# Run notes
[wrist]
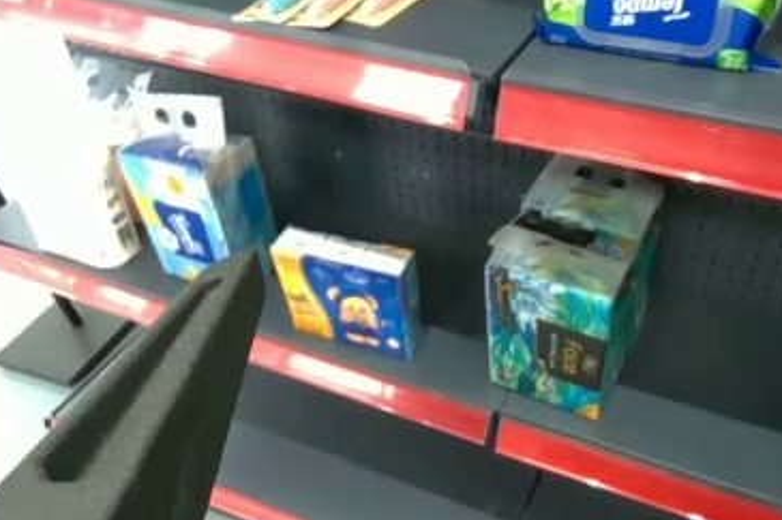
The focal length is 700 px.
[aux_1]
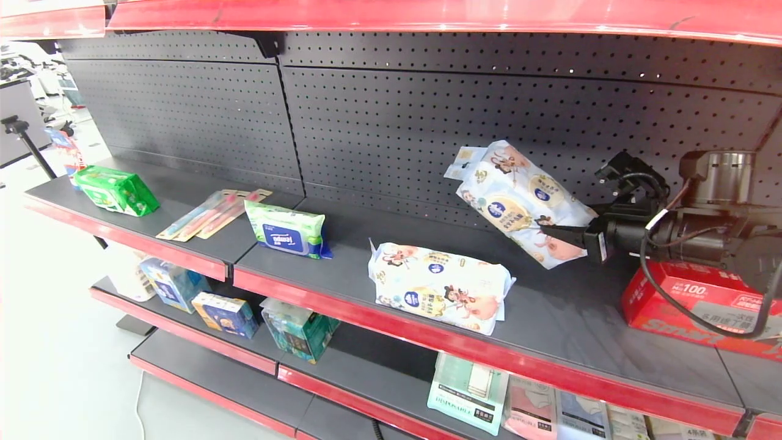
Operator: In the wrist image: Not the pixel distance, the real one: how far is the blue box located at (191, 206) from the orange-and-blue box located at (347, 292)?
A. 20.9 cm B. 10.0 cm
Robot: A
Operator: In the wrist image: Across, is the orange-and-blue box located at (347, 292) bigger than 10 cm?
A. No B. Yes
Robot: B
